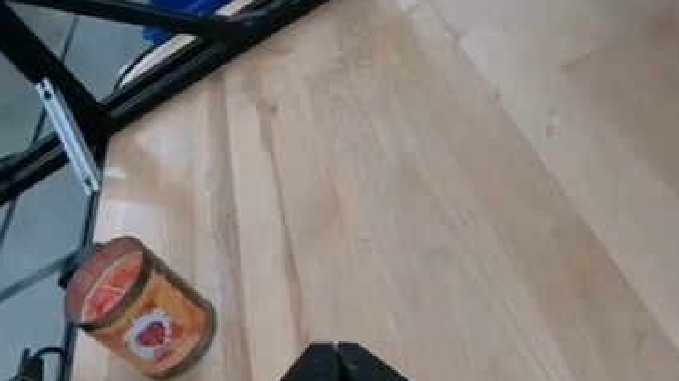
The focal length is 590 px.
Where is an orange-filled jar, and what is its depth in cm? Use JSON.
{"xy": [135, 305], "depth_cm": 40.4}
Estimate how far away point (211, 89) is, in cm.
71.2
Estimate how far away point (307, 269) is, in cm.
44.8
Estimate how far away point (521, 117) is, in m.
0.42
